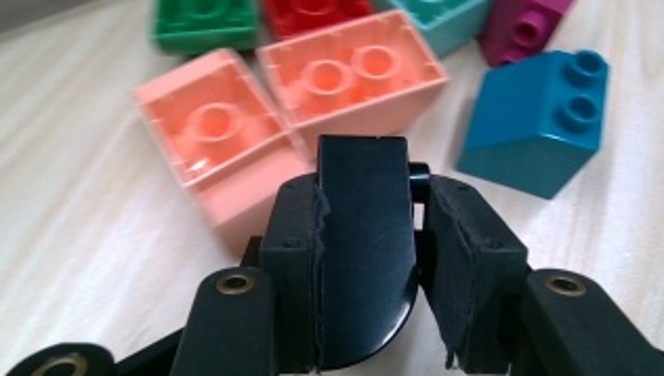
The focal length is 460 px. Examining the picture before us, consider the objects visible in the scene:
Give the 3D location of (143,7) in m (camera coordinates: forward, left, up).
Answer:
(0.182, 0.075, 0.072)

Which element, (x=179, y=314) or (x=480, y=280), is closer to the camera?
(x=480, y=280)

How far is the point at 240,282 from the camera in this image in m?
0.073

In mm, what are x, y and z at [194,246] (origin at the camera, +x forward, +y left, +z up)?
(136, 41, -18)

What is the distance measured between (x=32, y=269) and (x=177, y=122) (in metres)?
0.060

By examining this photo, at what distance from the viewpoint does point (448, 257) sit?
0.283 ft

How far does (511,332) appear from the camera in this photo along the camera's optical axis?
0.075 m

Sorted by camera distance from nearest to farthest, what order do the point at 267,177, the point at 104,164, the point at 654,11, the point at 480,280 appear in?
the point at 480,280, the point at 267,177, the point at 104,164, the point at 654,11

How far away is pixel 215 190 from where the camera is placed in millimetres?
123

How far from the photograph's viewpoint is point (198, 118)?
0.429 ft

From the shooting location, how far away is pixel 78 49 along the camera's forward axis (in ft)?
0.565

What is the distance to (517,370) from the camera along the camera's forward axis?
73mm

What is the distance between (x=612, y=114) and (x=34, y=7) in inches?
8.38

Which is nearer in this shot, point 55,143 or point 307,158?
point 307,158

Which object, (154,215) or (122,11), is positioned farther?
(122,11)

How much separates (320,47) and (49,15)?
112 mm

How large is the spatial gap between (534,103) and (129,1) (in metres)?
0.158

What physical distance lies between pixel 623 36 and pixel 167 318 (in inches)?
7.47

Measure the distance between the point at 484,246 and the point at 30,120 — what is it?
15.7 centimetres

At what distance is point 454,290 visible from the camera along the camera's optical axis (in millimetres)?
82

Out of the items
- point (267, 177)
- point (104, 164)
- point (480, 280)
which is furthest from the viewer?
point (104, 164)

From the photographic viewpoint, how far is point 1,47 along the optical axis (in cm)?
17.3

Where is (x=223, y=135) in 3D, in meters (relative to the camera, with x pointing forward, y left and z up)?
(0.133, 0.031, 0.015)
